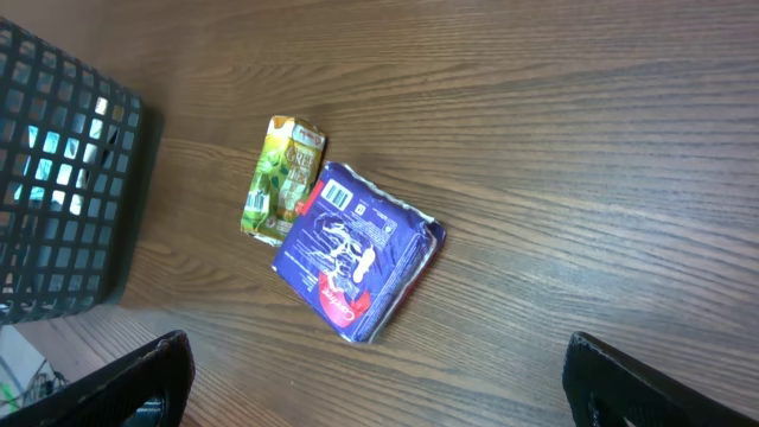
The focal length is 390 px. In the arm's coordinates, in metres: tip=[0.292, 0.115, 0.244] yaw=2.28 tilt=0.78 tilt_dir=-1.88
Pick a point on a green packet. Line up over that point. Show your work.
Green packet: pixel (282, 182)
Going straight down, the gripper lands at: (521, 313)
Offset right in the image ≈ -0.230 m
Offset up in the image ≈ 0.134 m
Image right, in the arm's axes = (cos(yaw), sin(yaw)) = (cos(2.28), sin(2.28)) = (-0.651, 0.759)
Image up, in the arm's axes = (-sin(yaw), cos(yaw)) = (-0.759, -0.651)
Move = offset right × image right + offset up × image up = -0.230 × (-0.651, 0.759) + 0.134 × (-0.759, -0.651) = (0.048, -0.262) m
Target = tip + move = (0.292, 0.115) + (0.048, -0.262) = (0.340, -0.147) m
Length of the move = √(0.048² + (-0.262)²) = 0.266 m
Lined up to begin with (within 0.02 m)? 0.266 ≥ 0.02, so no
